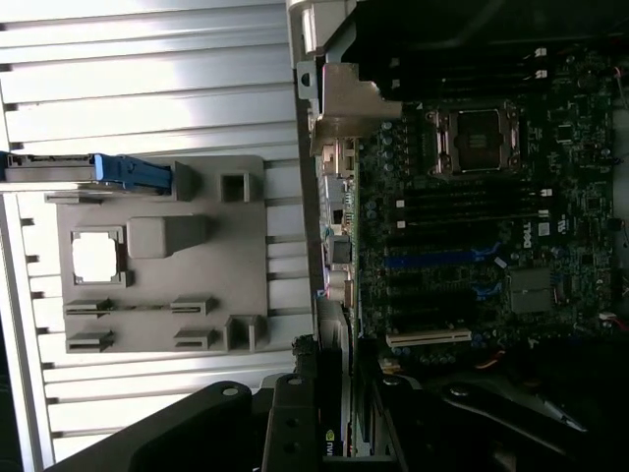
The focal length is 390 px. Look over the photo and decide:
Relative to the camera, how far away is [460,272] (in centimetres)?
40.2

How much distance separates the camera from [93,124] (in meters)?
0.40

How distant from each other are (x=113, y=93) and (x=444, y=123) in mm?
343

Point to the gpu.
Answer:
(332, 433)

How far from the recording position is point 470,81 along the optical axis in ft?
1.26

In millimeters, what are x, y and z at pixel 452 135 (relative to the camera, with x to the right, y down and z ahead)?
(139, -106, 385)

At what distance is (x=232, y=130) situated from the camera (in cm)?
40.5

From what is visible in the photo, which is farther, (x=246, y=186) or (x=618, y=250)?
(x=618, y=250)

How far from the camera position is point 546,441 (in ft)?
0.26

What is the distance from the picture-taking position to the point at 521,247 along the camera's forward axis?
1.317ft

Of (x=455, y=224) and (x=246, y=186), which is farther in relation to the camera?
(x=455, y=224)

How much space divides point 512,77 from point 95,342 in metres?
0.50

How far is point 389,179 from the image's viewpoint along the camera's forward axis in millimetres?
392

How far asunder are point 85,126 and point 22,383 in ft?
0.95

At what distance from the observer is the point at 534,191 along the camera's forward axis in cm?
39.3

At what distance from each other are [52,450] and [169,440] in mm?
484

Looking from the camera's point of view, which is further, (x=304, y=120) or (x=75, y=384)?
(x=75, y=384)

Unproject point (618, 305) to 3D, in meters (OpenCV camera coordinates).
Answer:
(0.327, 0.069, 0.409)
